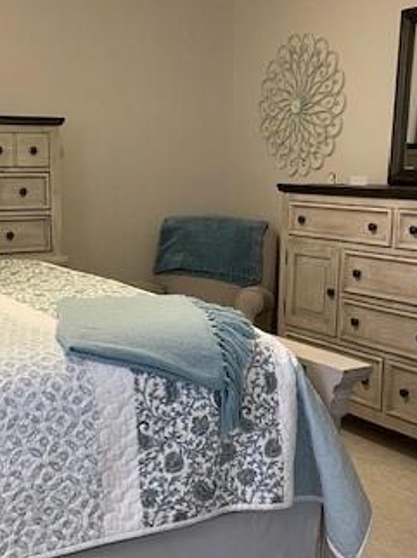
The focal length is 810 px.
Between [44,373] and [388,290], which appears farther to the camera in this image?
[388,290]

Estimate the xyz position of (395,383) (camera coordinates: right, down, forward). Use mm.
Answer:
(783, 441, 3434)

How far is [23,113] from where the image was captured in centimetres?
452

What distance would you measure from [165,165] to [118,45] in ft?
2.48

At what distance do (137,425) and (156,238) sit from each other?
3373 mm

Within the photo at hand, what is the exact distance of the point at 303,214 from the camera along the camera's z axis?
3899 mm

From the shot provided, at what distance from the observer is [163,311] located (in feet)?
6.66

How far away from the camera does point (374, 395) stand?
11.6 ft

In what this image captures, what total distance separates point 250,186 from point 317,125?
71 centimetres

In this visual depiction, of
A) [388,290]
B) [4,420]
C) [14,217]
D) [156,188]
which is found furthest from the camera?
[156,188]

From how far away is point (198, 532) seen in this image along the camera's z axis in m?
1.88

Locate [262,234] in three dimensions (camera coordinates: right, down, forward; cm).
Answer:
(30, -24, 457)

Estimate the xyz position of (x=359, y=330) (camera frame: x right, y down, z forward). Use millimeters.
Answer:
(662, 227, 3611)

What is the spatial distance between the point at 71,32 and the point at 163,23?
60cm

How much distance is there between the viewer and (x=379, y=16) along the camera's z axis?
4160 millimetres

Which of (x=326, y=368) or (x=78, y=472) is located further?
(x=326, y=368)

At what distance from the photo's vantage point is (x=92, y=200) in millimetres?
4806

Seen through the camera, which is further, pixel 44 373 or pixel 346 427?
pixel 346 427

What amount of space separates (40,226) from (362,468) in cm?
199

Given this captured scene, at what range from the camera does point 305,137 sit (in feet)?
15.3

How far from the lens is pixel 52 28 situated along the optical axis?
4.58 meters

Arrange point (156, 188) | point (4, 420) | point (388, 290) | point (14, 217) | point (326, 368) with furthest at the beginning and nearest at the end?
point (156, 188) > point (14, 217) > point (388, 290) > point (326, 368) > point (4, 420)

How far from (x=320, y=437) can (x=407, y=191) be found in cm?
167
